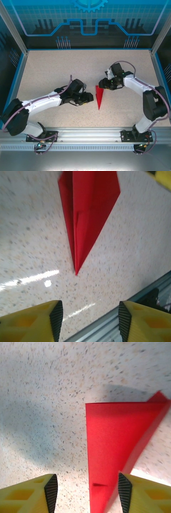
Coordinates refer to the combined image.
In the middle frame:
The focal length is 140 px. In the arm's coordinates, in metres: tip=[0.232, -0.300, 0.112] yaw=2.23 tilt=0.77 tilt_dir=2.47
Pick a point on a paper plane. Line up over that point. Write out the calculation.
Paper plane: at (85, 213)
Spot straight below the gripper: (31, 266)
Error right in the image ~ 0.078 m
Error up in the image ~ 0.058 m
Image right, in the arm's axes = (cos(yaw), sin(yaw)) = (cos(2.23), sin(2.23)) = (-0.612, 0.790)
Image up, in the arm's axes = (-sin(yaw), cos(yaw)) = (-0.790, -0.612)
Move = error right * image right + error up * image up = 0.078 * (-0.612, 0.790) + 0.058 * (-0.790, -0.612) = (-0.094, 0.026) m
New position = tip + move = (0.232, -0.300) + (-0.094, 0.026) = (0.138, -0.274) m
Length of the move = sqrt((-0.094)**2 + 0.026**2) = 0.098 m
Lined up before the move (within 0.02 m)? 0.098 >= 0.02, so no
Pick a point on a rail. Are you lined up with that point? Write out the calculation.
Rail: at (148, 290)
Spot straight below the gripper: (31, 266)
Error right in the image ~ 0.334 m
Error up in the image ~ -0.169 m
Image right, in the arm's axes = (cos(yaw), sin(yaw)) = (cos(2.23), sin(2.23)) = (-0.612, 0.790)
Image up, in the arm's axes = (-sin(yaw), cos(yaw)) = (-0.790, -0.612)
Move = error right * image right + error up * image up = 0.334 * (-0.612, 0.790) + (-0.169) * (-0.790, -0.612) = (-0.071, 0.367) m
New position = tip + move = (0.232, -0.300) + (-0.071, 0.367) = (0.161, 0.067) m
Length of the move = sqrt((-0.071)**2 + 0.367**2) = 0.374 m
Lined up (within 0.02 m)? 0.374 >= 0.02, so no
